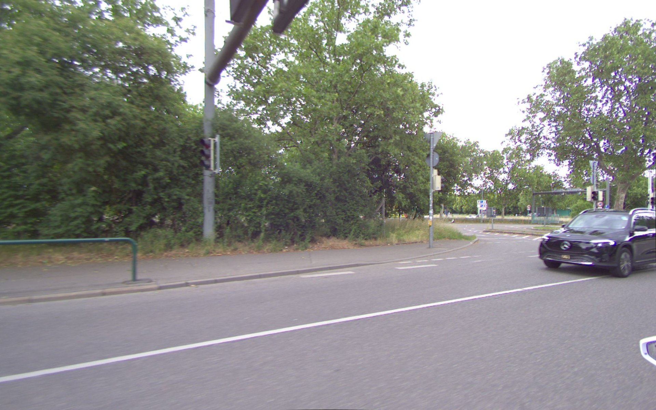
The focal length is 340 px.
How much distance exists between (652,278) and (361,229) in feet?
29.4

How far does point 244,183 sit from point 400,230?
888cm

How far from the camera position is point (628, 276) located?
7.81 m

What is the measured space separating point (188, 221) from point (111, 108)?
12.6ft

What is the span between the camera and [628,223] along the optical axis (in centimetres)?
979

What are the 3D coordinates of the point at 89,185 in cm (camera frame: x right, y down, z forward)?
(-661, -59, 920)

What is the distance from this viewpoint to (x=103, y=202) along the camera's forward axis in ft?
33.1

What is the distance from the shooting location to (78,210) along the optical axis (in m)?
9.16

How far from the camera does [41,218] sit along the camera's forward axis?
9167 millimetres

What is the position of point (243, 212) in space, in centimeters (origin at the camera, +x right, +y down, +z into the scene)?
(-294, 17, 1140)

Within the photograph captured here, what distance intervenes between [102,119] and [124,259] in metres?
3.46

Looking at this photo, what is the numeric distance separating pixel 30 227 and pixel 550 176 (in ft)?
233

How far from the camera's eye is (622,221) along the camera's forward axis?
10.9 m

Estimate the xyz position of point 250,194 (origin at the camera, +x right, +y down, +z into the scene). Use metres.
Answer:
(-2.70, -0.41, 11.42)

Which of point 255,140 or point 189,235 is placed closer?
point 189,235

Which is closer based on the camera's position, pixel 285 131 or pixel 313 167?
pixel 313 167

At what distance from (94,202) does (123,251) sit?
150cm

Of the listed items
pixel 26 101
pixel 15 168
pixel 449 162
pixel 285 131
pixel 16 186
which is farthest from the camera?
pixel 449 162

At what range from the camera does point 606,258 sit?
850 cm

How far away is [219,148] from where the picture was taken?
1086 centimetres

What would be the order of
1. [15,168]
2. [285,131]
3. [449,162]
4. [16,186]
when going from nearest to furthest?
[16,186] → [15,168] → [285,131] → [449,162]

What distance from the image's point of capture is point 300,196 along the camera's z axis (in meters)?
12.2

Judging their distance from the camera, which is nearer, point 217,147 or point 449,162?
point 217,147
